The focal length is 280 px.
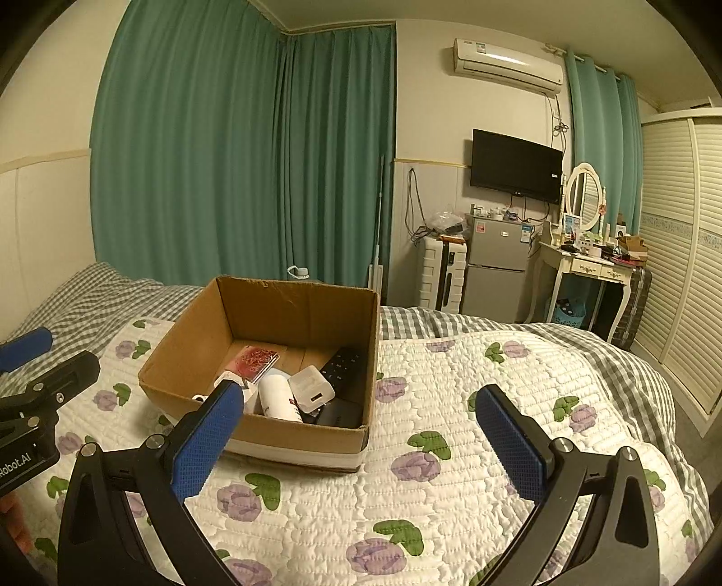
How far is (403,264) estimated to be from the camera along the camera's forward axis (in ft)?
6.929

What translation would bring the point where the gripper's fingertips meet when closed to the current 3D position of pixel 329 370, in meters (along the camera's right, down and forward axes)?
(-0.040, 0.049, 0.212)

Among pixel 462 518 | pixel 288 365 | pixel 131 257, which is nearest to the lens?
pixel 462 518

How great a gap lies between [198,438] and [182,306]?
520 mm

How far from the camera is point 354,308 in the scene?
347 mm

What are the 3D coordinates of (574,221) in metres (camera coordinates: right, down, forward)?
(1.584, -0.601, 1.539)

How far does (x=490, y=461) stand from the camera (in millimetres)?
230

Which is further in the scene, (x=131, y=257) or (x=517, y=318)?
(x=517, y=318)

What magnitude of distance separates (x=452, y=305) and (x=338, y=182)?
4.116 ft

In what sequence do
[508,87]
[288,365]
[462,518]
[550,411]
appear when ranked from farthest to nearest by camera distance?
[508,87] → [288,365] → [550,411] → [462,518]

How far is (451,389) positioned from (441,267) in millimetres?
1393

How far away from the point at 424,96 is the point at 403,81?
0.210 meters

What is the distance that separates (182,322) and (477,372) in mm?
368

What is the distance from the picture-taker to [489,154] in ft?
5.292

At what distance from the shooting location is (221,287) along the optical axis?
340mm

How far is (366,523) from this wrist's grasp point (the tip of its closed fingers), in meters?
0.172

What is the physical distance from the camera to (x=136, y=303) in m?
0.486

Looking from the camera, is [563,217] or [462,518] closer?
[462,518]

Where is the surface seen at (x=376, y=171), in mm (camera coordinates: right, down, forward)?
(122, -992, 1953)

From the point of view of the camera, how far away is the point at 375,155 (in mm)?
1902

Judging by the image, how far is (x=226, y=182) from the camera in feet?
4.648

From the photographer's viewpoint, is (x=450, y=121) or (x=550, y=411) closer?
(x=550, y=411)

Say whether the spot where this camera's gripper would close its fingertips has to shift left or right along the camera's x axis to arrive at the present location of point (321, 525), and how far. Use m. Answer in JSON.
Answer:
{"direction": "left", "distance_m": 0.035}

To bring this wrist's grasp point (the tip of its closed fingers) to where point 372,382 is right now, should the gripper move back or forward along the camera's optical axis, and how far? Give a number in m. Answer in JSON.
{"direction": "forward", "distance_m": 0.099}

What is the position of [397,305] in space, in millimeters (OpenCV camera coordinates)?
(305, 28, 2243)

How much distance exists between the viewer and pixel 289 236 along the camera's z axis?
221.0cm

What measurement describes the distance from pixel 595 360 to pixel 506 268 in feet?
4.725
